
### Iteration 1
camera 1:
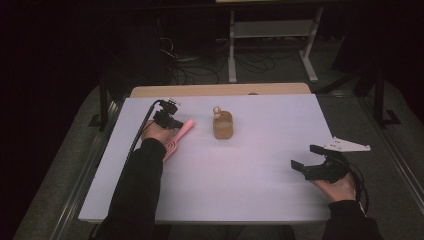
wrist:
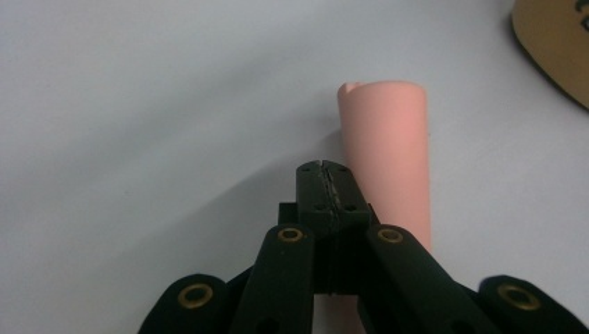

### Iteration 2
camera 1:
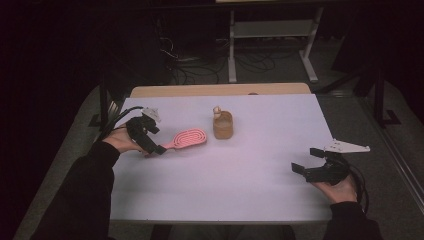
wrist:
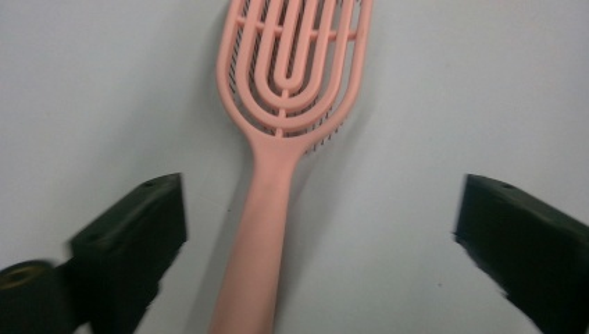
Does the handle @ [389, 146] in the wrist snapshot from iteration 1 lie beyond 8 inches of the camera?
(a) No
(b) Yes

(a)

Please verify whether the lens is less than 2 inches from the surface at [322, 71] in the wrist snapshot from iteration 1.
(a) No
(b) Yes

(a)

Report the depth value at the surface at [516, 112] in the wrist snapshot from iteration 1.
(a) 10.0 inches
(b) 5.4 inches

(b)

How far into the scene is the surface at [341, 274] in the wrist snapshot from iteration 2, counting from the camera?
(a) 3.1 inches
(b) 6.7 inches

(b)

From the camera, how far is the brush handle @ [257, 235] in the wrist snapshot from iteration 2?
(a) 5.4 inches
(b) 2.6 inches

(a)

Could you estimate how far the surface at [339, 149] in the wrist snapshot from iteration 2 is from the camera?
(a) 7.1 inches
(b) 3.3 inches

(a)

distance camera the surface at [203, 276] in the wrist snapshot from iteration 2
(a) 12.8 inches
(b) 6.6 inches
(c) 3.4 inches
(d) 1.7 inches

(b)

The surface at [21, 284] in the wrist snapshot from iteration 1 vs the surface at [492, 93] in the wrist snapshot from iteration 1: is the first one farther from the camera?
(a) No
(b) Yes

(a)

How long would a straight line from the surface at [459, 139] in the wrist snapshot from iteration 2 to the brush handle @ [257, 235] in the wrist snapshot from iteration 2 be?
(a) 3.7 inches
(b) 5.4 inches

(b)

